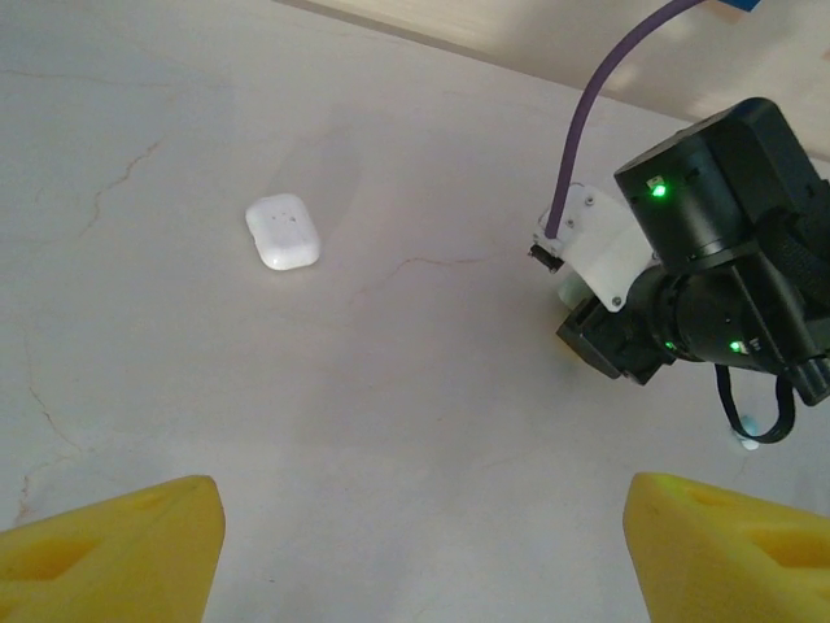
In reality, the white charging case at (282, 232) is 1.7 inches wide.
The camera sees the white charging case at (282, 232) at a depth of 14.0 inches.
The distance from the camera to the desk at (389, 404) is 13.5 inches.
